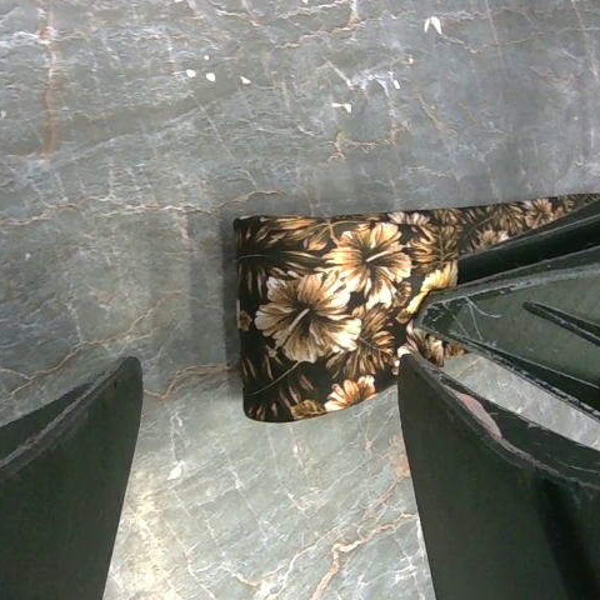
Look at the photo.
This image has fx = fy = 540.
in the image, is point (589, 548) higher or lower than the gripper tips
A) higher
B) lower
B

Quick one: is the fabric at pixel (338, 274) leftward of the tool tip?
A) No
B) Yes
A

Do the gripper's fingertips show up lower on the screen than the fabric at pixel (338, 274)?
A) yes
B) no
A

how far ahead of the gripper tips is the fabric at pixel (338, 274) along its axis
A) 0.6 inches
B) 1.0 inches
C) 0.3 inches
B

